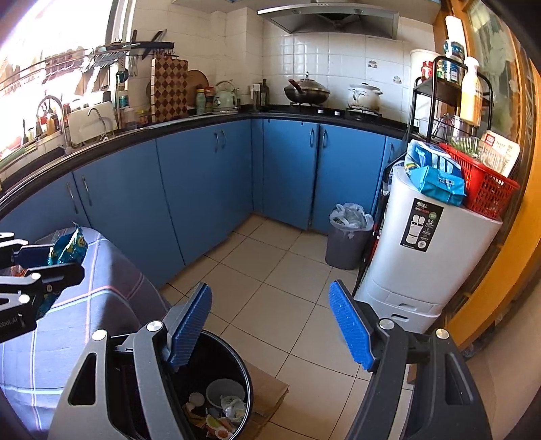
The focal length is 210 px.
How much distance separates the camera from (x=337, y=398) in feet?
1.84

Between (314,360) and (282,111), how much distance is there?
55.39 inches

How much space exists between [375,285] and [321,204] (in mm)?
784

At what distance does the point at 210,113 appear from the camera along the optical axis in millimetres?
1380

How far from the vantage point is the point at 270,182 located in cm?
140.3

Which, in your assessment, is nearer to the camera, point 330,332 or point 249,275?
point 330,332

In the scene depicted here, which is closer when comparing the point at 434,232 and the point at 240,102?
the point at 434,232

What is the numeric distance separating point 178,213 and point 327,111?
3.595 feet

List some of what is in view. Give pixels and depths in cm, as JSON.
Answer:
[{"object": "bin", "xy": [233, 359], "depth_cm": 26.1}]

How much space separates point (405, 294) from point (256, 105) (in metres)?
1.64

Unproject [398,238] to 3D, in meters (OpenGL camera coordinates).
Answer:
(0.335, -0.021, -0.469)

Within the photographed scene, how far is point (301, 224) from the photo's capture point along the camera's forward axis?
1437 mm

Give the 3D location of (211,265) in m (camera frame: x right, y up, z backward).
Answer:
(-0.341, -0.208, -1.173)

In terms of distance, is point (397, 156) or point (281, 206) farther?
point (281, 206)

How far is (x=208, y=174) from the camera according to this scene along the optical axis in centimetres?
104.1

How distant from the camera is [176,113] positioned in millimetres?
1109

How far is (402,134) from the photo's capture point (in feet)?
2.78

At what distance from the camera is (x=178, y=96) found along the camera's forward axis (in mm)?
1053
